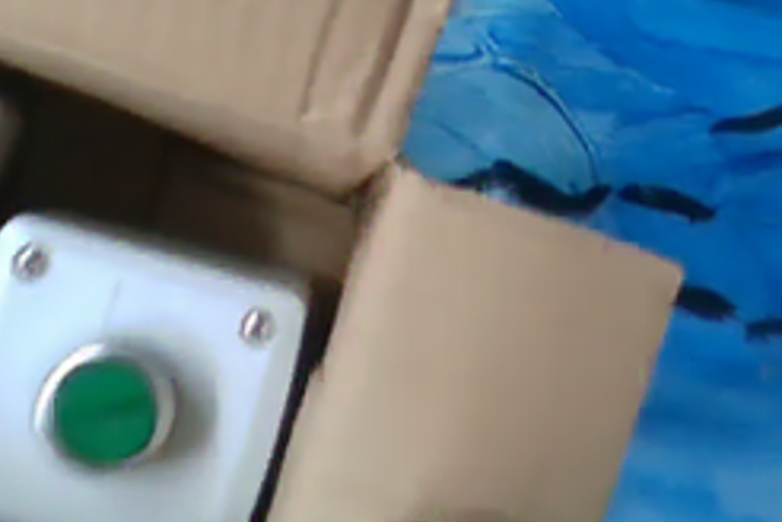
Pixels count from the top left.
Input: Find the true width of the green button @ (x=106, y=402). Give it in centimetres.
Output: 2.4 cm
